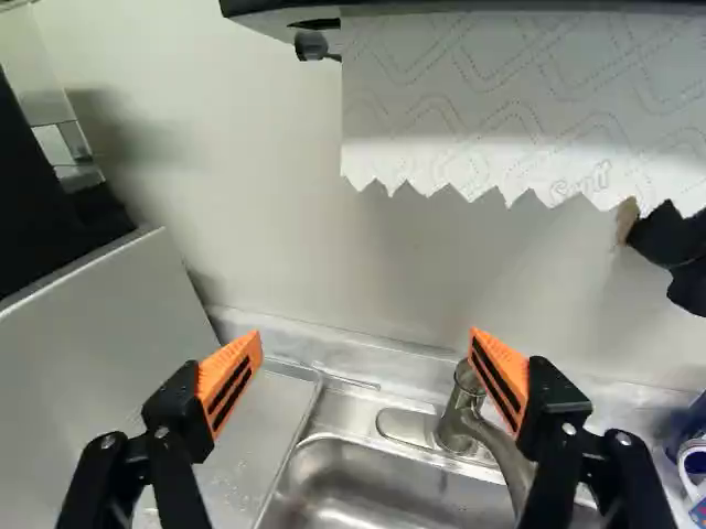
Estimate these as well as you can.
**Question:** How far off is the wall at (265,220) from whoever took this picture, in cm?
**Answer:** Around 42.6 cm.

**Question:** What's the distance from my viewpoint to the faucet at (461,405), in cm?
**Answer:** Looks like 36.2 cm.

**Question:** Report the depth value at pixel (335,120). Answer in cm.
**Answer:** It's about 31.9 cm away.

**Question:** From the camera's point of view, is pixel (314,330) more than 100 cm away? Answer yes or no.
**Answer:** No

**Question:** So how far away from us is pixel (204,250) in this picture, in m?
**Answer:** I'd estimate 0.499 m.

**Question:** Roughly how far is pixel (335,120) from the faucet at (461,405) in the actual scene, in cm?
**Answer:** Around 40.8 cm, point to point.

